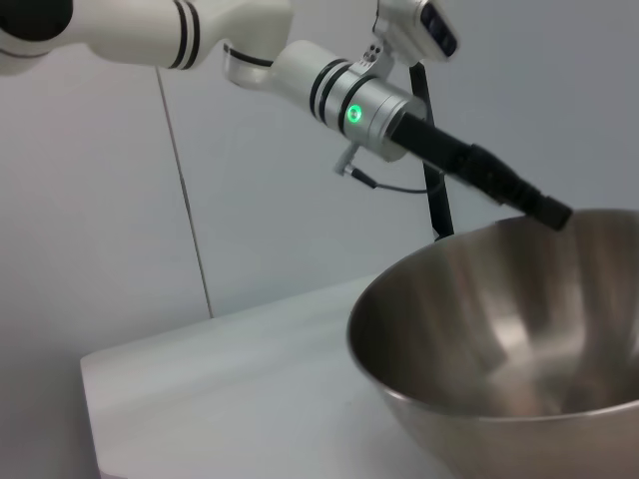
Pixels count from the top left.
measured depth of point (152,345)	789 millimetres
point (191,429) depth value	530 millimetres
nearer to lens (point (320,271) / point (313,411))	Point (313,411)
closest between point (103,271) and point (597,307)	Point (597,307)
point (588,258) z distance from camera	474 millimetres
